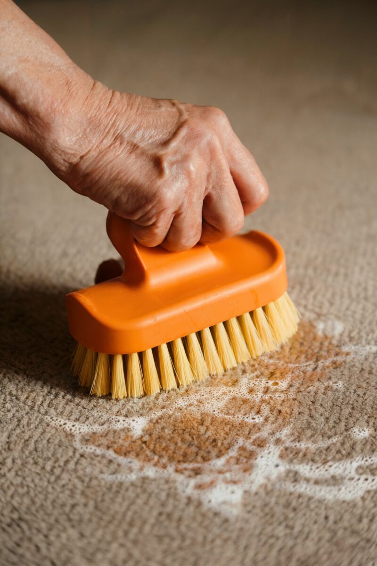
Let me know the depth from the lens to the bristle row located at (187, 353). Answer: 58.7 cm
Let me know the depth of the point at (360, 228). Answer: 75.3 cm
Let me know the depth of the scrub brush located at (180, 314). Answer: 55.9 cm
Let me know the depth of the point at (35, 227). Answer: 76.4 cm
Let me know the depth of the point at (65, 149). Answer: 54.5 cm
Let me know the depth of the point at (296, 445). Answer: 52.9 cm
